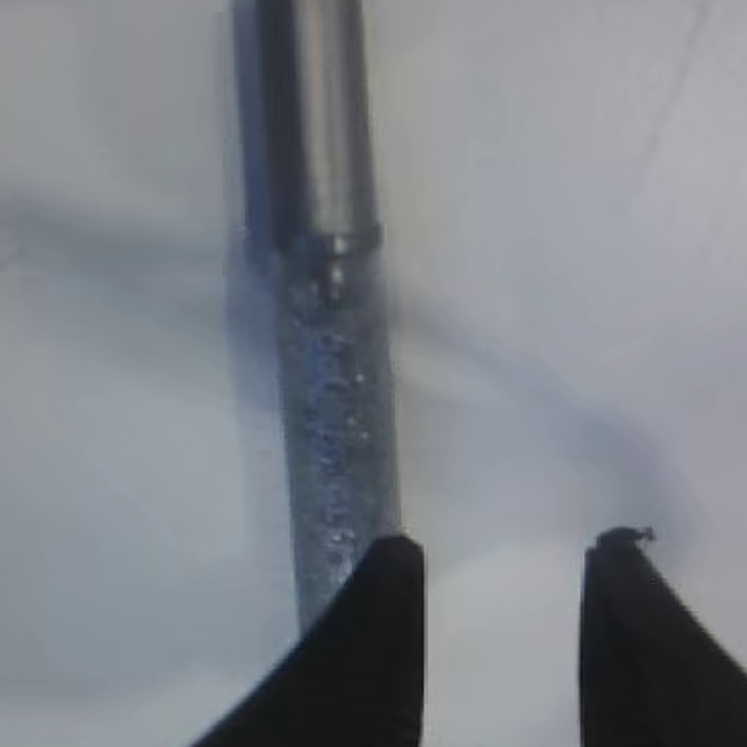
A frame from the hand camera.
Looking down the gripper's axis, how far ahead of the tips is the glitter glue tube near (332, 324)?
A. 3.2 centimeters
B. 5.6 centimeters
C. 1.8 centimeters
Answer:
C
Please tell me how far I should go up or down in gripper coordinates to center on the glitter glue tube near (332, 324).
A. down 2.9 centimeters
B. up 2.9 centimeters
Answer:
B
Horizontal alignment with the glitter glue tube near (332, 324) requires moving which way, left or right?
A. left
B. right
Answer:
A
